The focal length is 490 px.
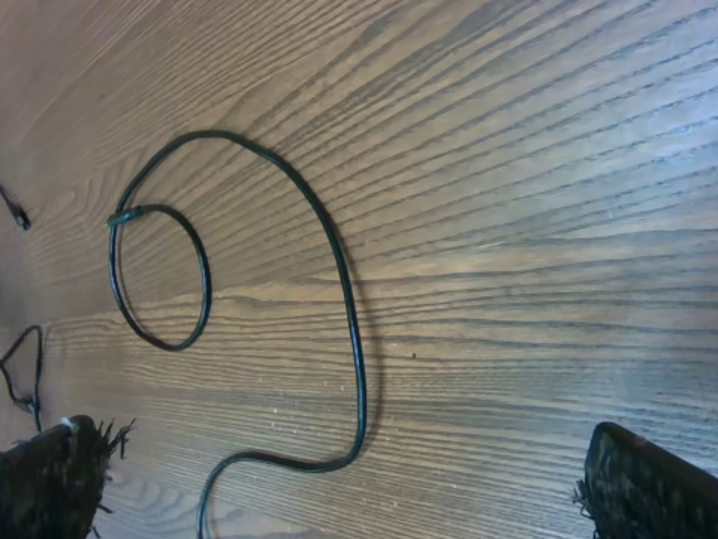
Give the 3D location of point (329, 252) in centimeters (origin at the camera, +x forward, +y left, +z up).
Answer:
(27.7, 1.7, 1.0)

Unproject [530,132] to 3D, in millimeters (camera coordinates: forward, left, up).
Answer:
(203, -72, 57)

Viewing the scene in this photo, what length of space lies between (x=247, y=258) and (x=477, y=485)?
0.630 feet

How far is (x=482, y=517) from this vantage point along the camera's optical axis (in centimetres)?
24.0

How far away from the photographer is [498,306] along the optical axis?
22.1 cm

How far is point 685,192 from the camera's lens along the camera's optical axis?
0.173 meters

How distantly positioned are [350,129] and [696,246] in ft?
0.539

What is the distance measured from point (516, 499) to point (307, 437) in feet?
0.438

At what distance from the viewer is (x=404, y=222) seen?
24.5 centimetres

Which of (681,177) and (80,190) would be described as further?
(80,190)

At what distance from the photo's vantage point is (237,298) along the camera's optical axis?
0.332 meters

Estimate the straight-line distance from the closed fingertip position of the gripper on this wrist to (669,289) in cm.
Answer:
14.7

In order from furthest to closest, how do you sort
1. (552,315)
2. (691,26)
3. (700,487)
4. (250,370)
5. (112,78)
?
(112,78), (250,370), (552,315), (691,26), (700,487)

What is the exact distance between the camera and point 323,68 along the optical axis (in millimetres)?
263

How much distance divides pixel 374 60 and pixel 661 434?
209mm

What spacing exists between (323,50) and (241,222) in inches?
4.73

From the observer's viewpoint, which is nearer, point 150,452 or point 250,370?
point 250,370

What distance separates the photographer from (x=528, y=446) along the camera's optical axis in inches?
8.70

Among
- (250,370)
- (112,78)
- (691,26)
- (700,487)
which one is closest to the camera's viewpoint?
(700,487)

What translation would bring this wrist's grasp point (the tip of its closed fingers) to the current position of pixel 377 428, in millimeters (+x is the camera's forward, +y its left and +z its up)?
(177, -12, -55)

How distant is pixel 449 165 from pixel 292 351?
15.3 cm

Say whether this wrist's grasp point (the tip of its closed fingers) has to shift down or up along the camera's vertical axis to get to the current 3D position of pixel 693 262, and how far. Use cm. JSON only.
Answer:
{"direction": "up", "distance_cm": 3.7}

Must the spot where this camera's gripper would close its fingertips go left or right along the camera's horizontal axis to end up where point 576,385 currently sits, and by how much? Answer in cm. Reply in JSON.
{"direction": "right", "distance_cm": 9.3}

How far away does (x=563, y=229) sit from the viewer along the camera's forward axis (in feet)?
0.657

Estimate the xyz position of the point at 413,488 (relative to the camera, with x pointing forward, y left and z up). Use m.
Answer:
(0.263, -0.030, -0.119)

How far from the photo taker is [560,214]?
0.657ft

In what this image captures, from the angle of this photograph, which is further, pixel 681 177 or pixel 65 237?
pixel 65 237
